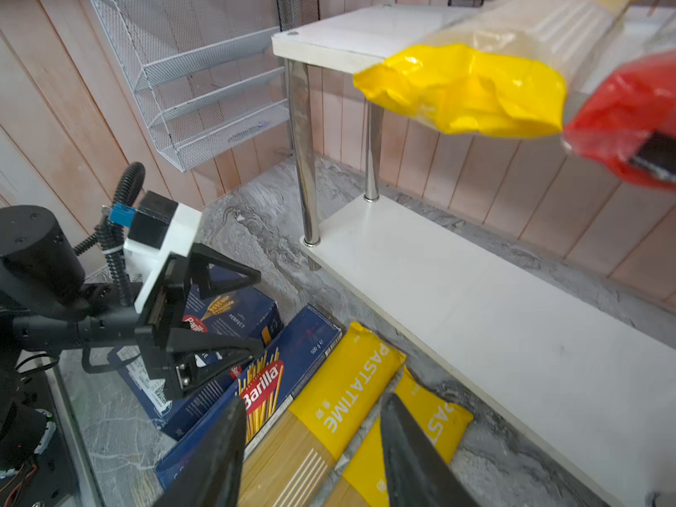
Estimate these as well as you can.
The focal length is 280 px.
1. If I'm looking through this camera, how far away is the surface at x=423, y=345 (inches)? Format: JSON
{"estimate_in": 14.9}
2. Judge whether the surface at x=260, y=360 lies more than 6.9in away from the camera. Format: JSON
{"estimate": true}
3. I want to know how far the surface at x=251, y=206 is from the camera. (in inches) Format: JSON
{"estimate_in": 26.1}
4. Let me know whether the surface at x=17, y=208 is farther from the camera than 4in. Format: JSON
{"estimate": true}
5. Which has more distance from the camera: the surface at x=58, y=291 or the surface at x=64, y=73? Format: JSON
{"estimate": "surface at x=64, y=73"}
